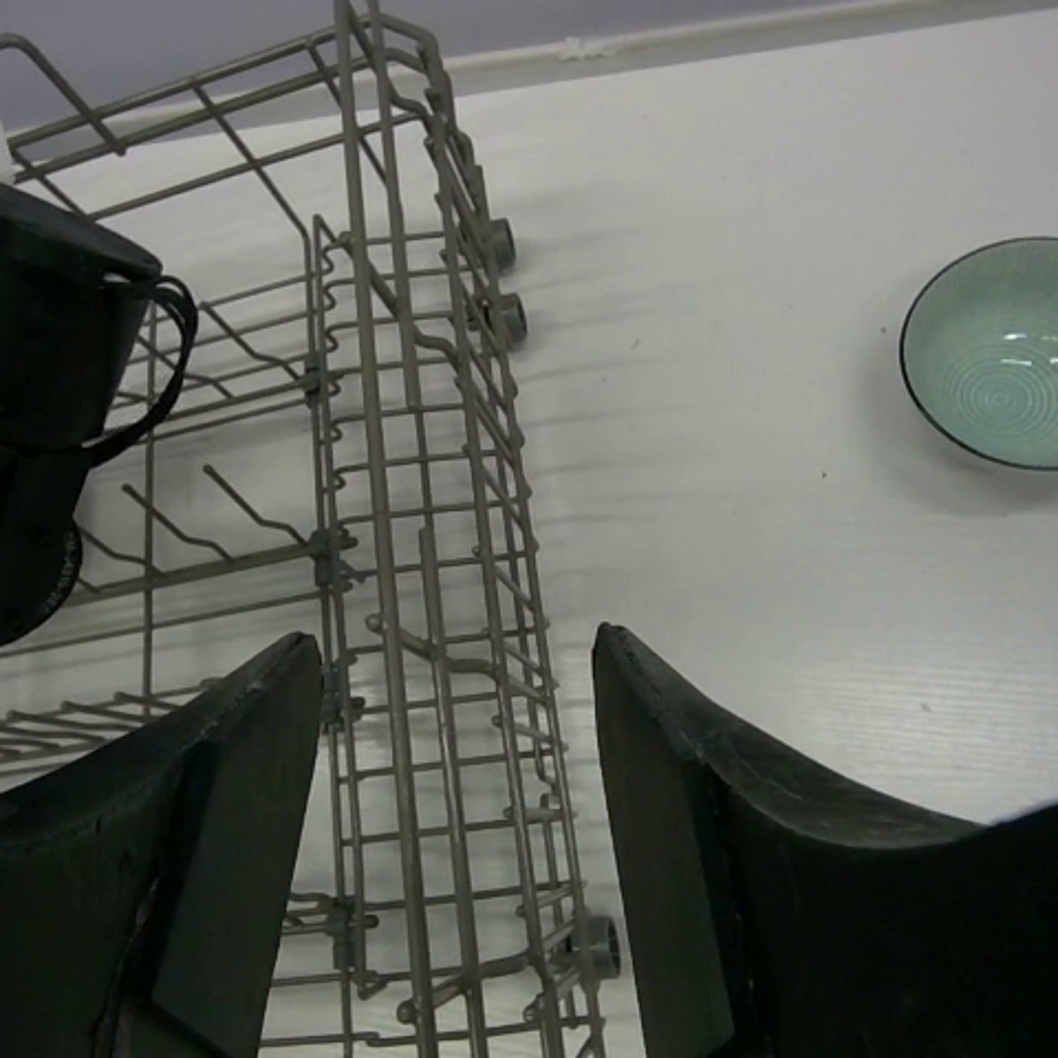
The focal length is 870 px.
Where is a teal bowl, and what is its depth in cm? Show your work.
Pixel: (1043, 347)
Opposite edges: (1044, 239), (1044, 468)
Size in the image = 468 - 239 = 229 px
Actual size ≈ 10.3 cm
Depth = focal length · actual size / size in the image = 870 · 10.3 / 229 = 39.1 cm
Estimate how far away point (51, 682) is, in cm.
49.4
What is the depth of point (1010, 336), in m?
0.406
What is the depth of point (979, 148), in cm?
46.4
